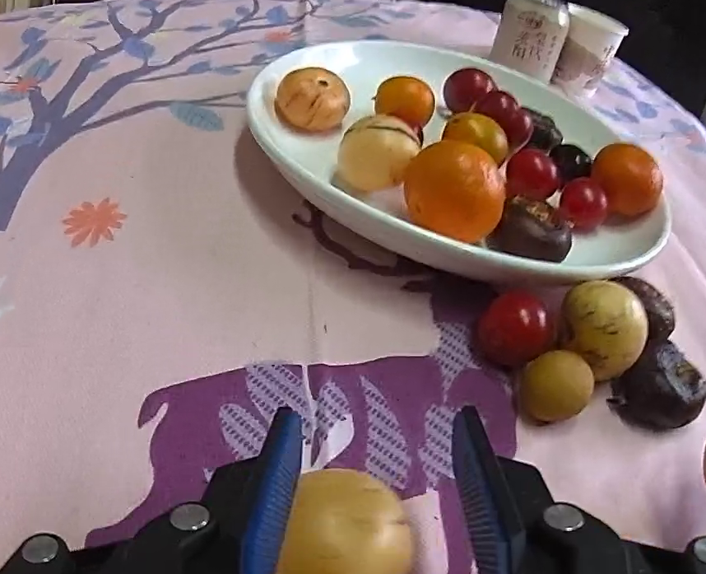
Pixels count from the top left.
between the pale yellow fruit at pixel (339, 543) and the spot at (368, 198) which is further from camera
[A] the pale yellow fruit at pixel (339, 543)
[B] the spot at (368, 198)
B

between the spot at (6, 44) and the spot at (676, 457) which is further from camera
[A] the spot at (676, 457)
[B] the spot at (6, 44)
B

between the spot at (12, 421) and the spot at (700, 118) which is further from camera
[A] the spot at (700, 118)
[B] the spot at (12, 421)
A

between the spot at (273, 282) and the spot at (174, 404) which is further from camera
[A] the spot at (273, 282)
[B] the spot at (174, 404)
A

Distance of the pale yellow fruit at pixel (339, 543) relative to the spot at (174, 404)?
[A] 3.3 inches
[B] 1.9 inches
A

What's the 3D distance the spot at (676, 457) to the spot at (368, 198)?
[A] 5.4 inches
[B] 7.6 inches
B

